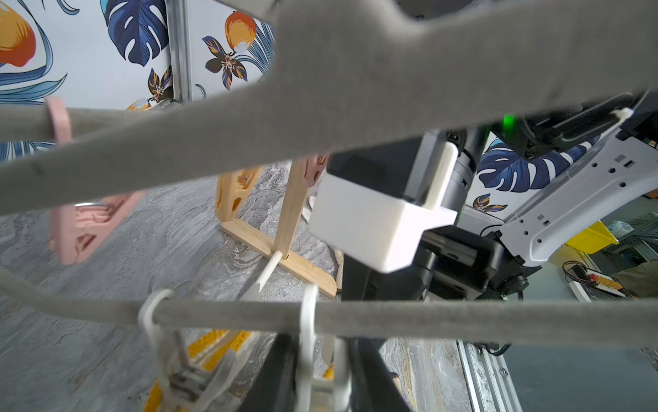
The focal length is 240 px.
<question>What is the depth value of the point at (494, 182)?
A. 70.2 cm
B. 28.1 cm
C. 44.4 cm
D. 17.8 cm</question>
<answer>A.</answer>
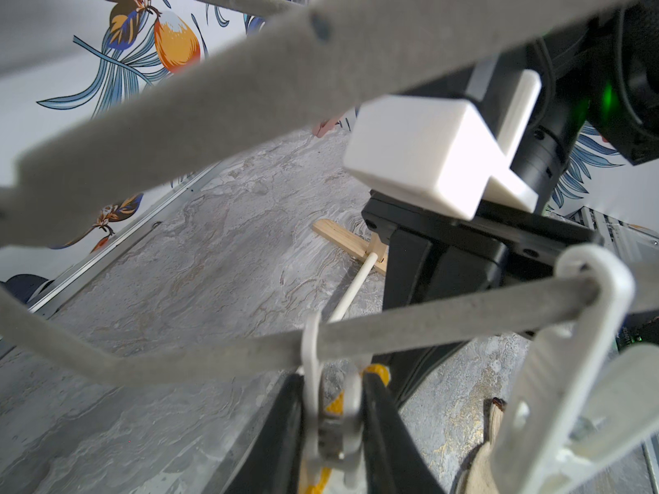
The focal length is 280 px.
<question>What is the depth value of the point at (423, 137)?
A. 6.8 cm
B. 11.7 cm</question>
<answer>A.</answer>
